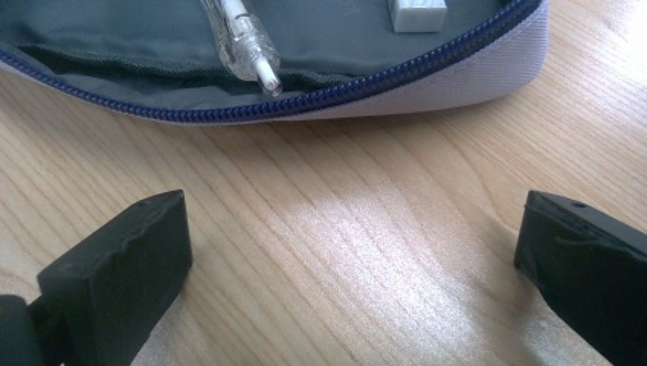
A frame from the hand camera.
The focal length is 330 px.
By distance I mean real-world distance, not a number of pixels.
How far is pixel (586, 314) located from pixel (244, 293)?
7.9 centimetres.

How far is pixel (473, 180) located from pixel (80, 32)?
15.1 centimetres.

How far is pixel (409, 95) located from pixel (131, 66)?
8.6 centimetres.

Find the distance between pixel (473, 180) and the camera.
10.7 centimetres.

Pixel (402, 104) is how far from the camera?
9.9 centimetres.

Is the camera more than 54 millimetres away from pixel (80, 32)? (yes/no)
Yes.

